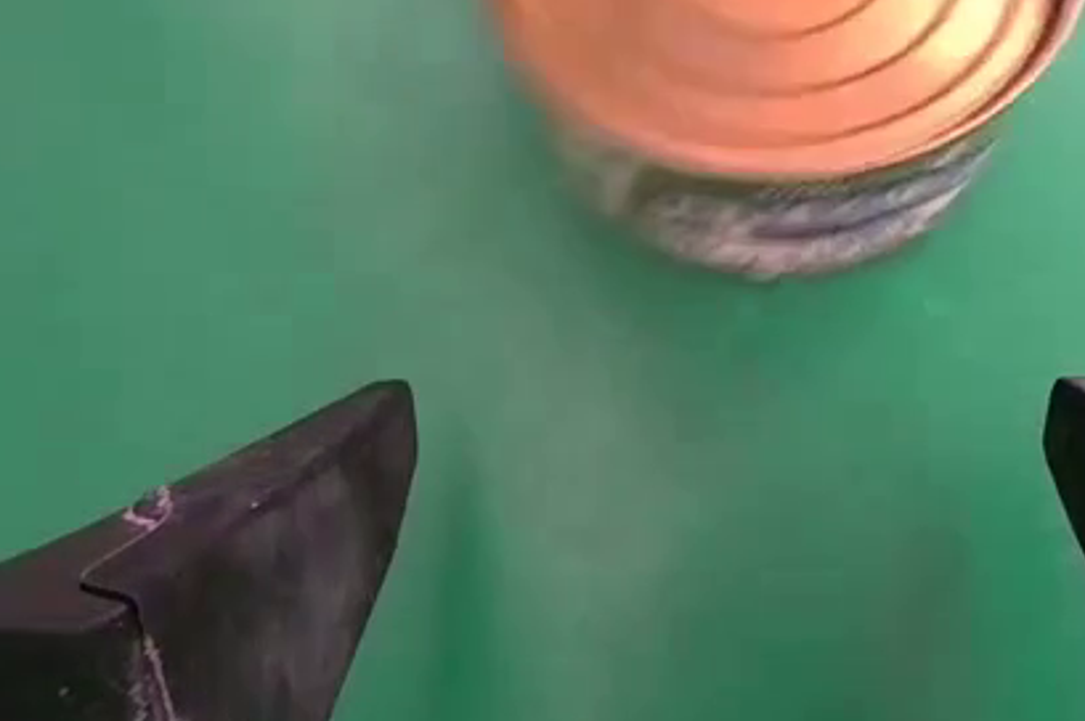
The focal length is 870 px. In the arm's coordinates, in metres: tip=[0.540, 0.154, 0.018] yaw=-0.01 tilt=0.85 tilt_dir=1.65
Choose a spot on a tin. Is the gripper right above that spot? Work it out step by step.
Tin: pixel (789, 22)
Spot straight below the gripper: (758, 473)
Error right in the picture: about 0.006 m
Error up in the picture: about 0.051 m
Picture right, in the arm's axes = (cos(yaw), sin(yaw)) = (cos(-0.01), sin(-0.01)) = (1.000, -0.010)
Picture up, in the arm's axes = (-sin(yaw), cos(yaw)) = (0.010, 1.000)
Move = error right * picture right + error up * picture up = 0.006 * (1.000, -0.010) + 0.051 * (0.010, 1.000) = (0.007, 0.051) m
Goal = tip + move = (0.540, 0.154) + (0.007, 0.051) = (0.547, 0.205) m
Distance to move = sqrt(0.007^2 + 0.051^2) = 0.051 m
Lined up (within 0.02 m)? 0.051 >= 0.02, so no
